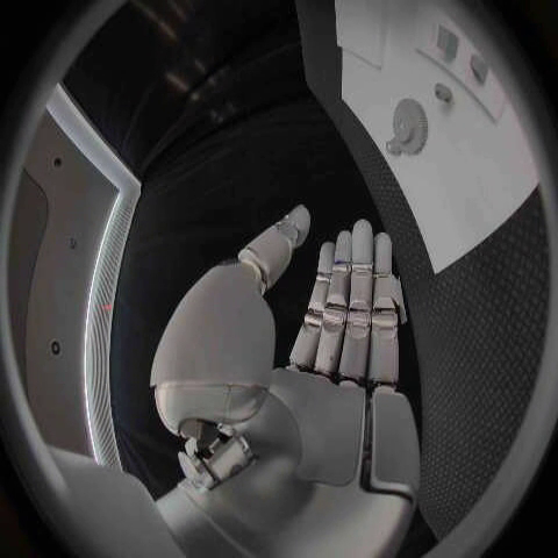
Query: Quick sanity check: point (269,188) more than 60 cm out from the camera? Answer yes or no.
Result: Yes.
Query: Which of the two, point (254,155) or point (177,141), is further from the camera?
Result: Point (177,141), I'd say.
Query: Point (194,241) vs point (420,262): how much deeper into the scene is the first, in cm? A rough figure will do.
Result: About 64 cm.
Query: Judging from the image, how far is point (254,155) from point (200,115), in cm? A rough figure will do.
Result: approx 67 cm
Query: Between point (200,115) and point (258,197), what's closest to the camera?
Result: It looks like point (258,197) is nearer.
